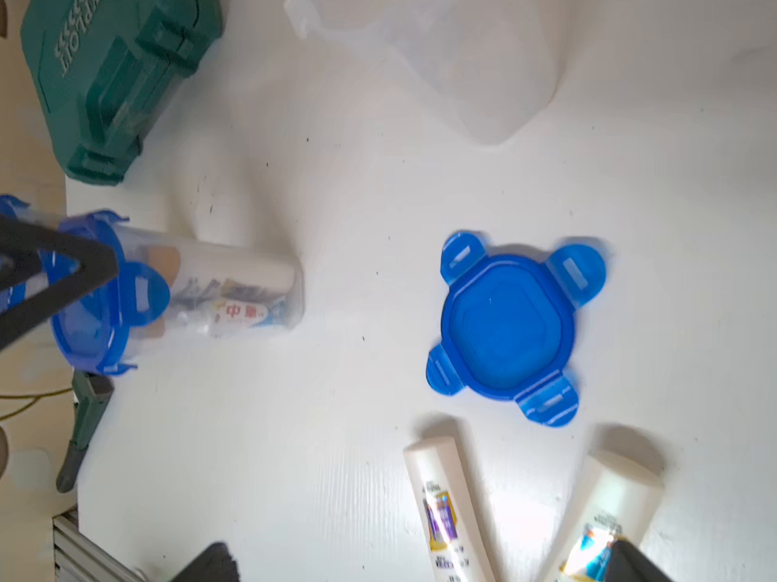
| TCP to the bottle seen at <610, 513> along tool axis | 90 mm |
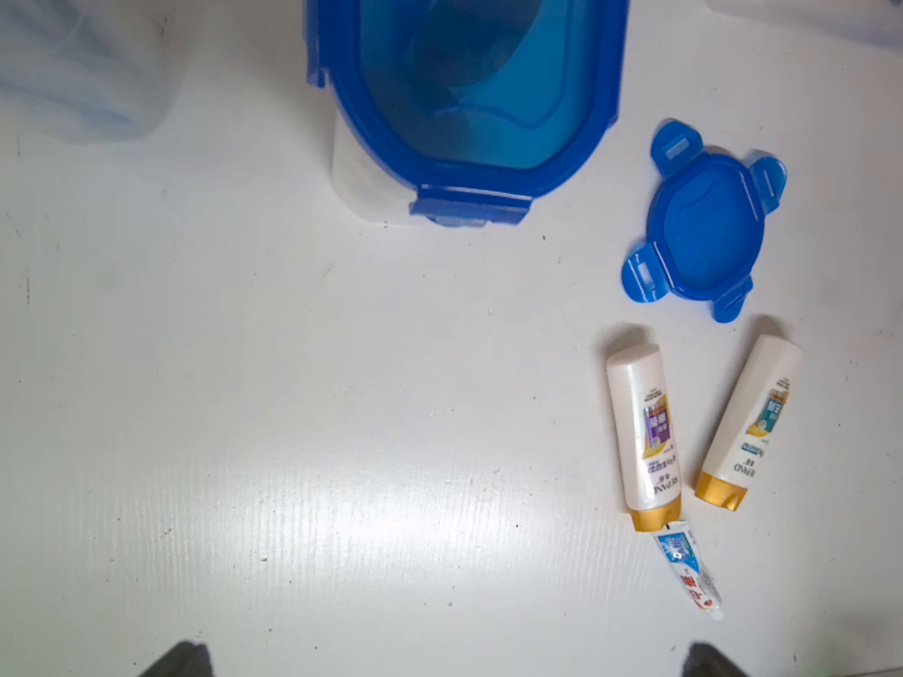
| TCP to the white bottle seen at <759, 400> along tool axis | 232 mm |
